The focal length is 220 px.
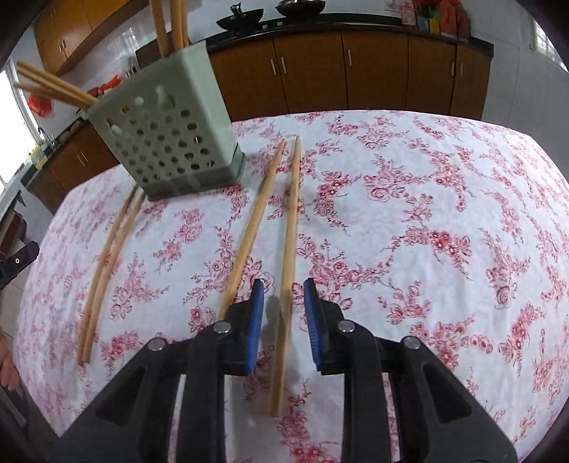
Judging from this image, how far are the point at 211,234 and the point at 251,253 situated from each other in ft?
0.142

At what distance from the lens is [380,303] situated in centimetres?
12.1

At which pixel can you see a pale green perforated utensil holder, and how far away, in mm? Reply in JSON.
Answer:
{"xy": [167, 135], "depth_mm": 162}

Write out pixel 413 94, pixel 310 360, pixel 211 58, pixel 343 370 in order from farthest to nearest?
pixel 413 94 > pixel 211 58 > pixel 310 360 > pixel 343 370

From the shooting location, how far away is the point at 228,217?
0.613 feet

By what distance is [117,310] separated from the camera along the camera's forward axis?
0.148 m

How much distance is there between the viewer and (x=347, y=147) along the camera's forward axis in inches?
8.66

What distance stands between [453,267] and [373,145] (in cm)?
15.6

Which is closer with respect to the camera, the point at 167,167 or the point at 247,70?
the point at 167,167

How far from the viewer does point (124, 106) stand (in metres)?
0.126

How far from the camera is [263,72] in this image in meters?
0.992

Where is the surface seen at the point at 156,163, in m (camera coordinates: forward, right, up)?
(0.187, -0.129, 0.070)

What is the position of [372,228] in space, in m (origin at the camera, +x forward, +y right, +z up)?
(0.155, 0.066, 0.003)

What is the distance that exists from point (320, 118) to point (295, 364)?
0.285 metres

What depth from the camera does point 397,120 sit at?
9.71 inches

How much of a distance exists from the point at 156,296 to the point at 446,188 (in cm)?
27.6

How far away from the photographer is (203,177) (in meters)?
0.207

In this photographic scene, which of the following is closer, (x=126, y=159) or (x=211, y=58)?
(x=126, y=159)
